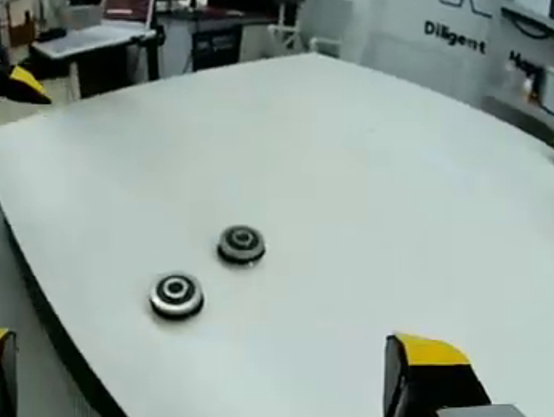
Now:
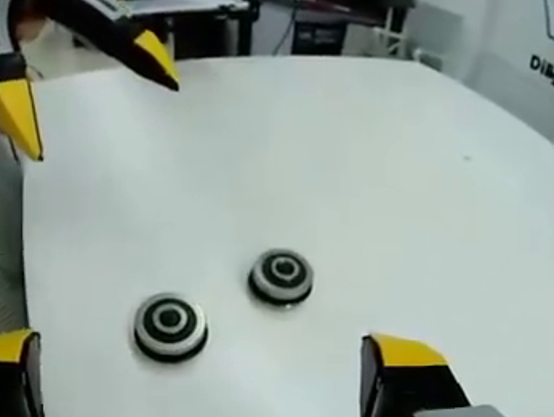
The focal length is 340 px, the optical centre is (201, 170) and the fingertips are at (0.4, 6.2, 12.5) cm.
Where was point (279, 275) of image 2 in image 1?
[239, 242]
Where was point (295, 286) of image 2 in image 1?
[252, 248]
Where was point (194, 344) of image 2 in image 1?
[196, 303]
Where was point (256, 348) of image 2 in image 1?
[239, 297]
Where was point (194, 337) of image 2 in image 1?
[195, 298]
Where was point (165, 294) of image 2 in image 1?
[168, 273]
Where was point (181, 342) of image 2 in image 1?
[187, 303]
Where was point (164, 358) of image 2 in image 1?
[175, 317]
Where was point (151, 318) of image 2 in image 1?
[162, 289]
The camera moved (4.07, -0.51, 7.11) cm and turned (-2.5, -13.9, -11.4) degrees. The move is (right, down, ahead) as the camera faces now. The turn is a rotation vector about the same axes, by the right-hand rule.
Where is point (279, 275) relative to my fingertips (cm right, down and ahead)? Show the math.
Match in image 1: (239, 242)
Lens distortion: too large to triangulate
Depth ~ 21.0 cm
Right of the camera ~ 5.1 cm
Down from the camera ~ 6.8 cm
Offset = (right, down, depth) - fingertips = (5.1, 6.8, 21.0) - (0.4, 6.2, 12.5) = (4.7, 0.6, 8.5) cm
Between the fingers? no
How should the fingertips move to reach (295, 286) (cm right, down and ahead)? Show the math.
Match in image 1: (252, 248)
Lens distortion: too large to triangulate
Depth ~ 20.5 cm
Right of the camera ~ 6.1 cm
Down from the camera ~ 7.5 cm
Offset = (right, down, depth) - fingertips = (6.1, 7.5, 20.5) - (0.4, 6.2, 12.5) = (5.7, 1.3, 8.0) cm
Between the fingers? no
